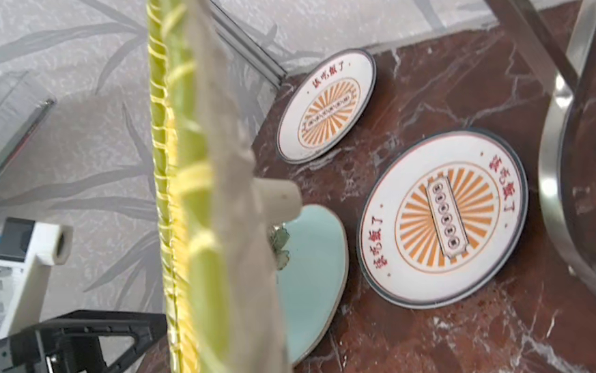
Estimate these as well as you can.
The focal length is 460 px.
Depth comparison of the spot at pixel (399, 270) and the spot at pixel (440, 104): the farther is the spot at pixel (440, 104).
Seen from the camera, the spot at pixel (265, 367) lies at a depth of seven centimetres.
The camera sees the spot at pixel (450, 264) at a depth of forty-four centimetres.
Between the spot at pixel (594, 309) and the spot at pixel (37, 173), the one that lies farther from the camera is the spot at pixel (37, 173).
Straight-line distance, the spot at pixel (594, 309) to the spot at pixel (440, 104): twenty-seven centimetres.
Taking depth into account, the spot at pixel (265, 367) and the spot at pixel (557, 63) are twenty-four centimetres apart.
